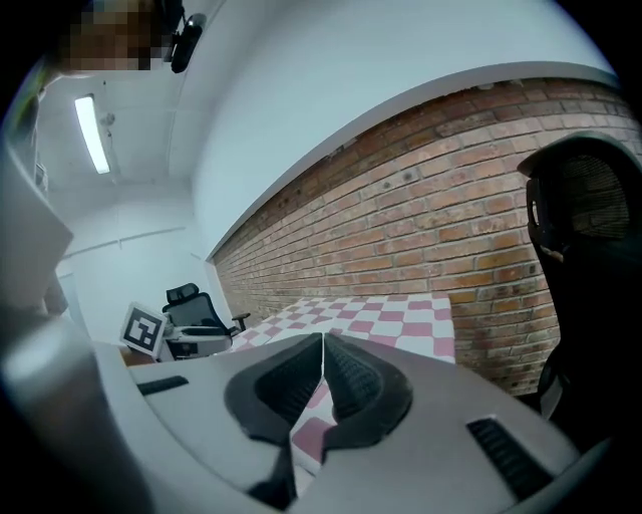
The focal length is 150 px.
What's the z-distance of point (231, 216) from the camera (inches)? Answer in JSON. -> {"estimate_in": 44.7}
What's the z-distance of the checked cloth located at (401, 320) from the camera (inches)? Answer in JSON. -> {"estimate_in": 16.6}
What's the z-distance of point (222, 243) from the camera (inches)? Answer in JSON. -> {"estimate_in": 63.8}
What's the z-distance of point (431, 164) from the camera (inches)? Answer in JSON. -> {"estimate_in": 16.1}
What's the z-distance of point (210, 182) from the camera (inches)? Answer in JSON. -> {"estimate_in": 55.1}
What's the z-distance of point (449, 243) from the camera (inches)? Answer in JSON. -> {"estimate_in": 17.2}
